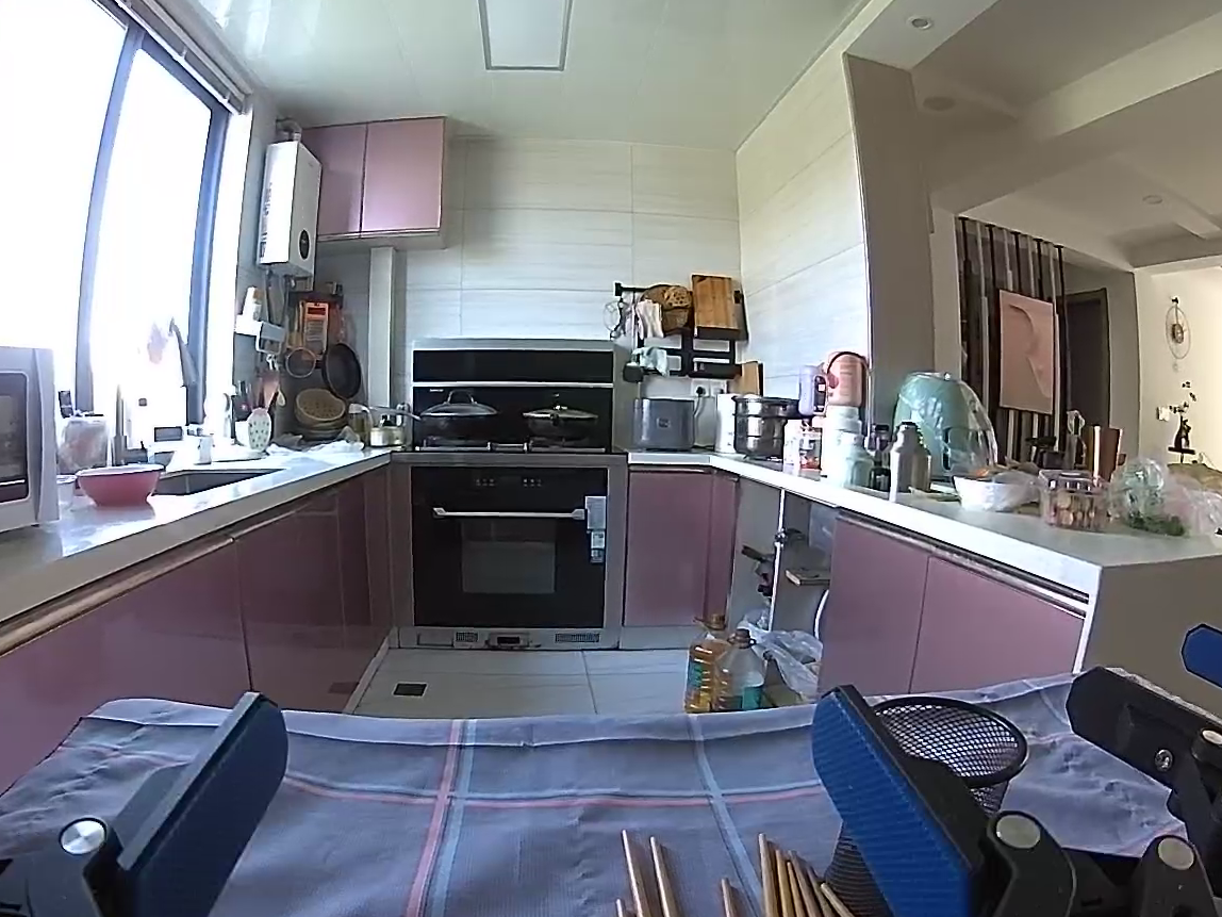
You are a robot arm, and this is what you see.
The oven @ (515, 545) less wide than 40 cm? No
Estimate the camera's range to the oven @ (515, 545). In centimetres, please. The camera is 251.5 cm from the oven @ (515, 545).
